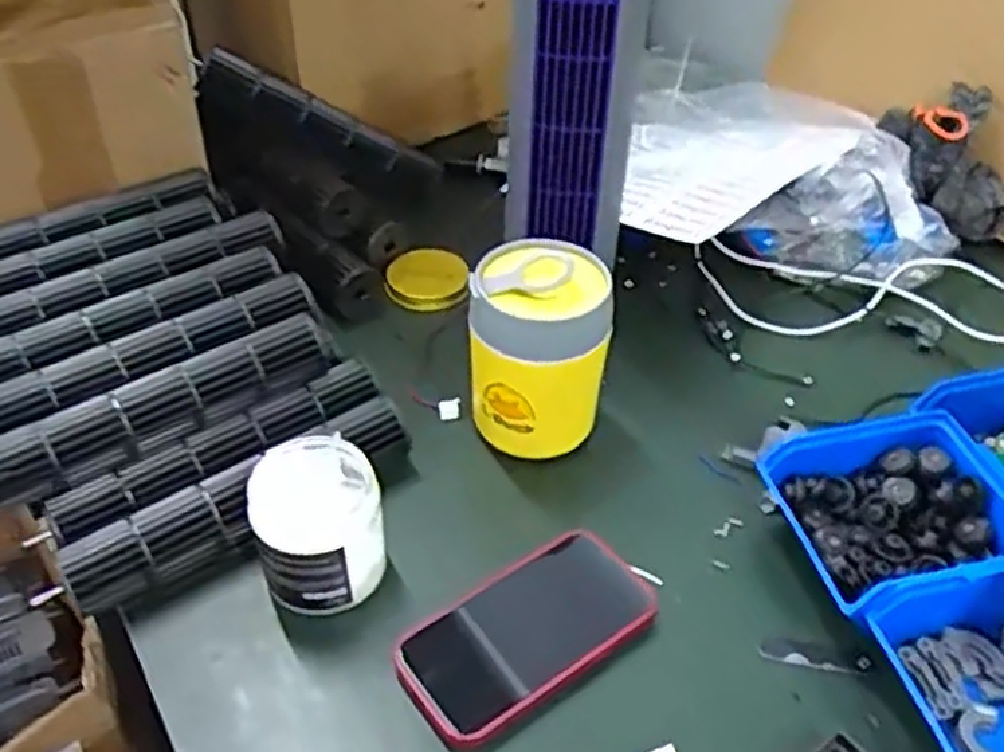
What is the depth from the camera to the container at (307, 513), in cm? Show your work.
Edge pixels: (316, 434), (316, 616)
True span across the view ≈ 10.9 cm
Apparent span = 616 - 434 = 182 px
Focal length ≈ 930 px
Depth = focal length · true span / apparent span = 930 · 10.9 / 182 = 55.7 cm
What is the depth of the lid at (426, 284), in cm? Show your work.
Edge pixels: (384, 278), (468, 278)
True span across the view ≈ 7.1 cm
Apparent span = 468 - 384 = 84 px
Depth = focal length · true span / apparent span = 930 · 7.1 / 84 = 78.6 cm
